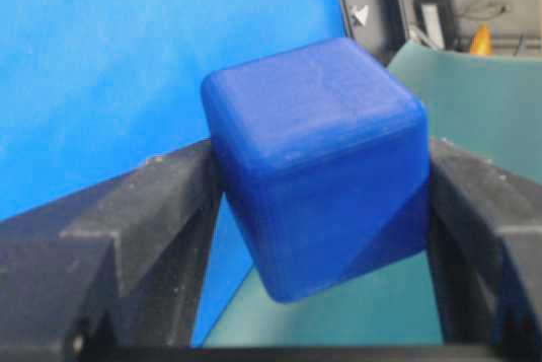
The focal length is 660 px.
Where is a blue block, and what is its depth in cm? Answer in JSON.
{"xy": [320, 138], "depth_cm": 12.0}
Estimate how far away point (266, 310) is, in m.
0.60
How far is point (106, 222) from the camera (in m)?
0.10
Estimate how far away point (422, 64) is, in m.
0.90
